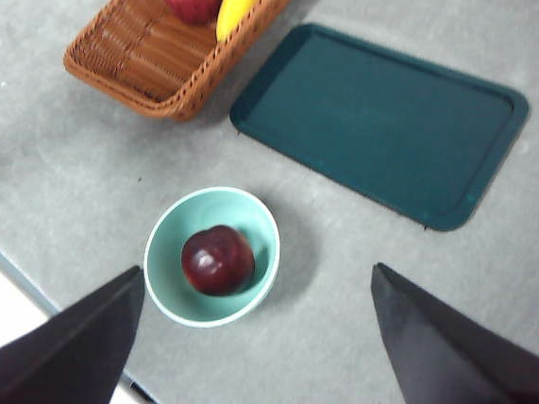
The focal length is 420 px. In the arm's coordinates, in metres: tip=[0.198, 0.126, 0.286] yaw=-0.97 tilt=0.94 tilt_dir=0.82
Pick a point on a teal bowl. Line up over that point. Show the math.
Teal bowl: pixel (210, 206)
Spot straight below the gripper: (348, 377)
Gap right in the image ≈ -0.108 m
Gap up in the image ≈ 0.142 m
Image right, in the arm's axes = (cos(yaw), sin(yaw)) = (cos(-0.97), sin(-0.97)) = (0.565, -0.825)
Image up, in the arm's axes = (-sin(yaw), cos(yaw)) = (0.825, 0.565)
Move = gap right × image right + gap up × image up = -0.108 × (0.565, -0.825) + 0.142 × (0.825, 0.565) = (0.056, 0.169) m
Goal = tip + move = (0.198, 0.126) + (0.056, 0.169) = (0.254, 0.295) m
Length of the move = √(0.056² + 0.169²) = 0.178 m
Lined up before the move (within 0.02 m)? 0.178 ≥ 0.02, so no
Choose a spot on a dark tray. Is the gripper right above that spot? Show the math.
Dark tray: pixel (416, 134)
Spot straight below the gripper: (348, 377)
Gap right in the image ≈ 0.088 m
Gap up in the image ≈ 0.211 m
Image right, in the arm's axes = (cos(yaw), sin(yaw)) = (cos(-0.97), sin(-0.97)) = (0.565, -0.825)
Image up, in the arm's axes = (-sin(yaw), cos(yaw)) = (0.825, 0.565)
Move = gap right × image right + gap up × image up = 0.088 × (0.565, -0.825) + 0.211 × (0.825, 0.565) = (0.224, 0.047) m
Goal = tip + move = (0.198, 0.126) + (0.224, 0.047) = (0.422, 0.173) m
Length of the move = √(0.224² + 0.047²) = 0.229 m
Lined up (within 0.02 m)? 0.229 ≥ 0.02, so no
